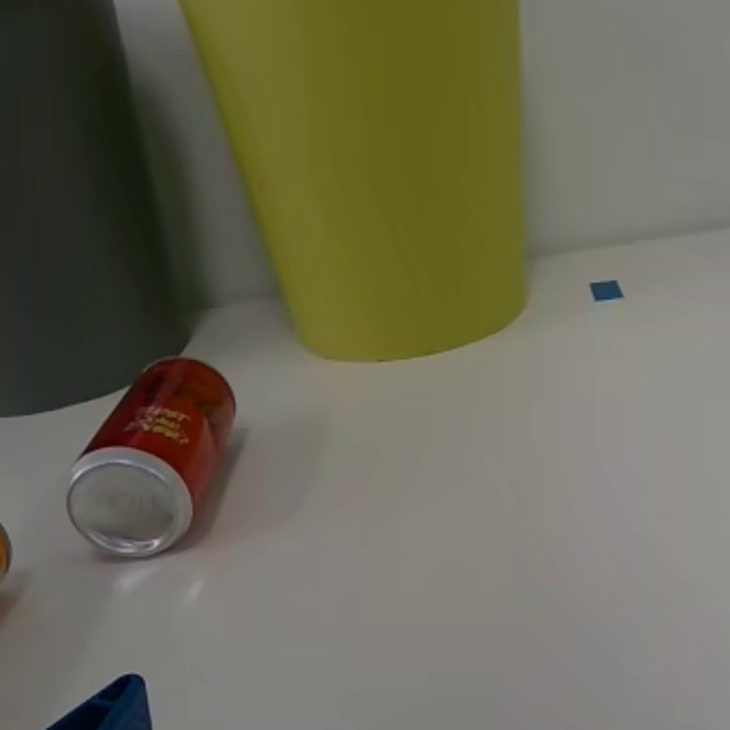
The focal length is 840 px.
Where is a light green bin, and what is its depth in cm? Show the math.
Position in the image: (371, 146)
Endpoints: (234, 157), (520, 122)
Size in the image = √((520 − 234)² + (157 − 122)²) = 288 px
Real size ≈ 16.8 cm
Depth = focal length × real size / size in the image = 840 × 16.8 / 288 = 49.0 cm
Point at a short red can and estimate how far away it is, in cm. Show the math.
Position in the image: (150, 454)
Endpoints: (102, 425), (208, 493)
Size in the image = √((208 − 102)² + (493 − 425)²) = 126 px
Real size ≈ 5.2 cm
Depth = focal length × real size / size in the image = 840 × 5.2 / 126 = 34.7 cm
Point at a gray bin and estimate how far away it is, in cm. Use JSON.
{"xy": [37, 232], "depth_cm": 47.8}
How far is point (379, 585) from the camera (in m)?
0.317
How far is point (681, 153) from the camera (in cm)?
62.9
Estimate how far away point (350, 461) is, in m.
0.408
